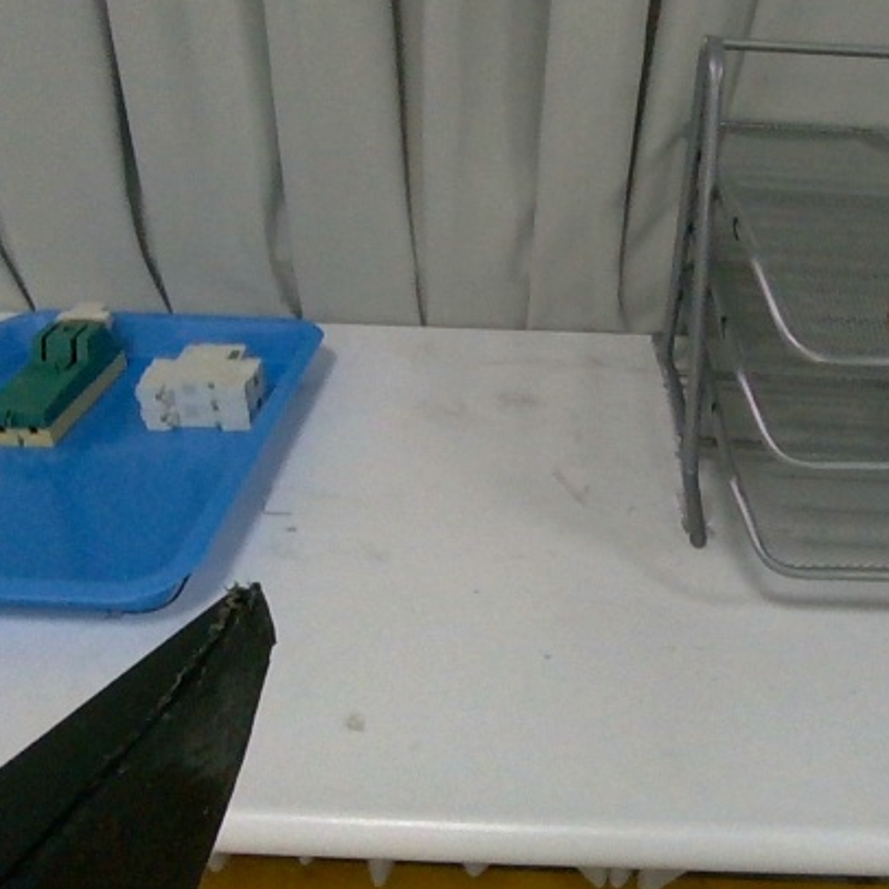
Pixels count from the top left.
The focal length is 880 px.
My fingers vs the rack seen at <708, 270>: how far apart, left to right? In inches, please. Digits only. Positive means right.
3.8
